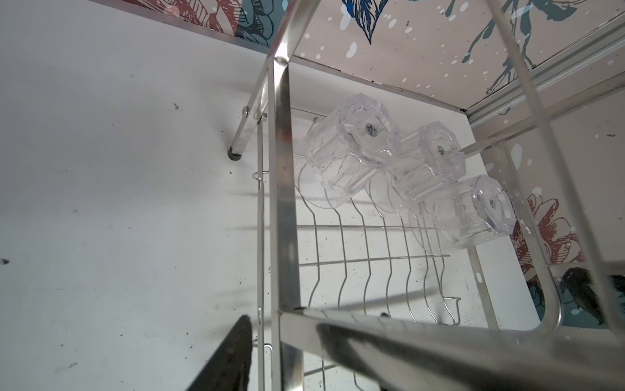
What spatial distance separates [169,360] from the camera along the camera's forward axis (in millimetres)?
209

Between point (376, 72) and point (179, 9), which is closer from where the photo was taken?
point (179, 9)

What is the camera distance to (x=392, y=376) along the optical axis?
0.212ft

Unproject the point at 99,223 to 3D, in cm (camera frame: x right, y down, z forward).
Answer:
(-18.6, 2.3, 21.0)

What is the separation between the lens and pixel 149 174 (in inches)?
9.43

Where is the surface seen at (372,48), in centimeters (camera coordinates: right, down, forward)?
(11.2, -25.6, 43.6)

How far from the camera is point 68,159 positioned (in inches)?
8.36

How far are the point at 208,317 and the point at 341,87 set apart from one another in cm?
37.6

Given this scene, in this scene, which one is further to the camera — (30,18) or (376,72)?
(376,72)

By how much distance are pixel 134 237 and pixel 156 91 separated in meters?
0.15

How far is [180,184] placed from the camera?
0.25m

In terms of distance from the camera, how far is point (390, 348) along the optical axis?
6.6 cm

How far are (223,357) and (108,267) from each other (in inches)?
7.78

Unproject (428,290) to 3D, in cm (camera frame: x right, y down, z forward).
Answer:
(17.3, 13.1, 36.2)

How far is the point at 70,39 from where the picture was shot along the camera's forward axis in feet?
0.78

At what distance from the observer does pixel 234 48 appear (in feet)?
1.09

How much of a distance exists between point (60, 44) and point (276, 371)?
1.118ft

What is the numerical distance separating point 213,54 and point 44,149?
8.02 inches

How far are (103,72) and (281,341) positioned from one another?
0.30 metres

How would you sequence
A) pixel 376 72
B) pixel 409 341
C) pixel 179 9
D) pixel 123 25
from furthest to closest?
pixel 376 72, pixel 179 9, pixel 123 25, pixel 409 341

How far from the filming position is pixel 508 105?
610 mm

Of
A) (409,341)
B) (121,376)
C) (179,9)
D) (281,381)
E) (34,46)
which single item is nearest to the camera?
(409,341)

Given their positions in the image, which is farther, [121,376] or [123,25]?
[123,25]
